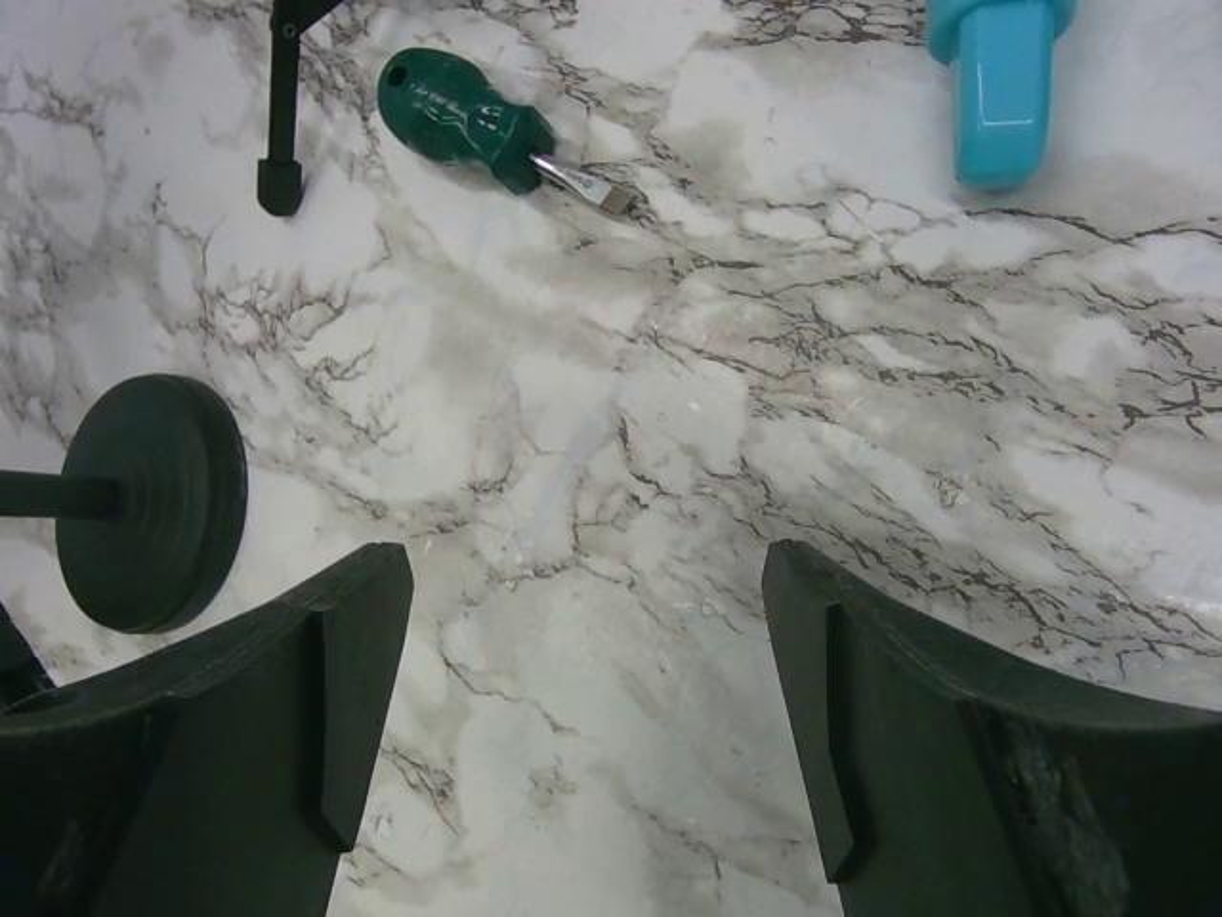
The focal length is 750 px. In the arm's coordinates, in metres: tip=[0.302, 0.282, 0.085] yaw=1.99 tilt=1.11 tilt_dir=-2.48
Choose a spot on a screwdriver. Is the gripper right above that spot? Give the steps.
Screwdriver: pixel (440, 104)
Going straight down, the gripper lands at: (704, 572)
Error right in the picture ≈ -0.069 m
Error up in the picture ≈ 0.147 m
Picture right, in the arm's axes = (cos(yaw), sin(yaw)) = (cos(1.99), sin(1.99)) = (-0.407, 0.913)
Picture up, in the arm's axes = (-sin(yaw), cos(yaw)) = (-0.913, -0.407)
Move = error right * picture right + error up * picture up = -0.069 * (-0.407, 0.913) + 0.147 * (-0.913, -0.407) = (-0.106, -0.123) m
Goal = tip + move = (0.302, 0.282) + (-0.106, -0.123) = (0.196, 0.159) m
Length of the move = sqrt((-0.106)^2 + (-0.123)^2) = 0.162 m
Lined up (within 0.02 m)? 0.162 >= 0.02, so no
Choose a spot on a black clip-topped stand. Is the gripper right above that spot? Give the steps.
Black clip-topped stand: pixel (281, 190)
Going straight down, the gripper lands at: (704, 572)
Error right in the picture ≈ -0.163 m
Error up in the picture ≈ 0.153 m
Picture right, in the arm's axes = (cos(yaw), sin(yaw)) = (cos(1.99), sin(1.99)) = (-0.407, 0.913)
Picture up, in the arm's axes = (-sin(yaw), cos(yaw)) = (-0.913, -0.407)
Move = error right * picture right + error up * picture up = -0.163 * (-0.407, 0.913) + 0.153 * (-0.913, -0.407) = (-0.073, -0.211) m
Goal = tip + move = (0.302, 0.282) + (-0.073, -0.211) = (0.229, 0.071) m
Length of the move = sqrt((-0.073)^2 + (-0.211)^2) = 0.223 m
Lined up (within 0.02 m)? 0.223 >= 0.02, so no
